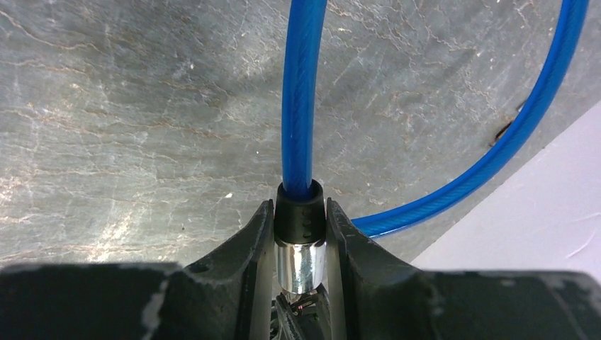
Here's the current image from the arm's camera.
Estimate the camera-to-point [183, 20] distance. 4.8 inches
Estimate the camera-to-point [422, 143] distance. 12.0 inches
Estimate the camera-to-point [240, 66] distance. 5.8 inches
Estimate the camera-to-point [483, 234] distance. 25.1 inches
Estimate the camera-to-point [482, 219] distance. 25.3 inches
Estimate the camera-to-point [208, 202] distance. 7.9 inches
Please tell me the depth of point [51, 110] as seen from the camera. 4.6 inches
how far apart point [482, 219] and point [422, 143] 17.5 inches
